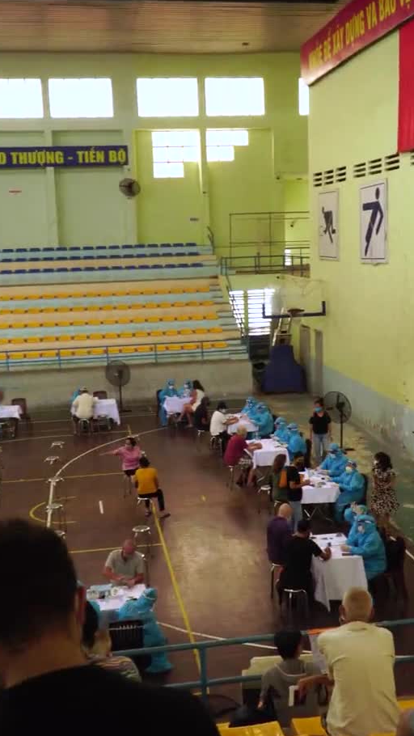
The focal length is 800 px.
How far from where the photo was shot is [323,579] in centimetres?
996

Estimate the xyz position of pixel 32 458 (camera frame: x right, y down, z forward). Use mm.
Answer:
(-3917, 2047, 17986)

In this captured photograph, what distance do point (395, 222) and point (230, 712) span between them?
487 inches

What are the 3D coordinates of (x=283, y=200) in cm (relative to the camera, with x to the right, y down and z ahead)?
(312, -683, 3266)

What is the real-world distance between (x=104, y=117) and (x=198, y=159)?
393 centimetres

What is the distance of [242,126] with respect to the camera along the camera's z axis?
31510 mm

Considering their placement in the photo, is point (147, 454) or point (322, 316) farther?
point (322, 316)

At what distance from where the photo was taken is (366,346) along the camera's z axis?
1981 centimetres

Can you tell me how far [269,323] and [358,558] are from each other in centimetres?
1989

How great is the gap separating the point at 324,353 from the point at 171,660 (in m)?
15.4

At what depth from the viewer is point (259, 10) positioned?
81.0 ft

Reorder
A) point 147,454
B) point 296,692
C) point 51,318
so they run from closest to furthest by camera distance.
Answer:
point 296,692 < point 147,454 < point 51,318

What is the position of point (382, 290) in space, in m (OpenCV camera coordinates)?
(4.07, -1.78, 18.43)

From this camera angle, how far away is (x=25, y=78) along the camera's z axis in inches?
1188

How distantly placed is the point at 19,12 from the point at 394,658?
23.6 m

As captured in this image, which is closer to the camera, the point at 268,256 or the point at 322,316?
the point at 322,316

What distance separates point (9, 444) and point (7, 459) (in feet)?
5.07

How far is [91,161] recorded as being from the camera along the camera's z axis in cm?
3110

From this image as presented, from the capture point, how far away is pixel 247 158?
3217cm

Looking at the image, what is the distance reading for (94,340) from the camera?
26.0 m

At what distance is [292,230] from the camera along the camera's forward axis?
34.8 meters

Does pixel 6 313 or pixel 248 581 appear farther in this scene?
pixel 6 313

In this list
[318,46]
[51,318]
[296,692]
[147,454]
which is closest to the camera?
[296,692]
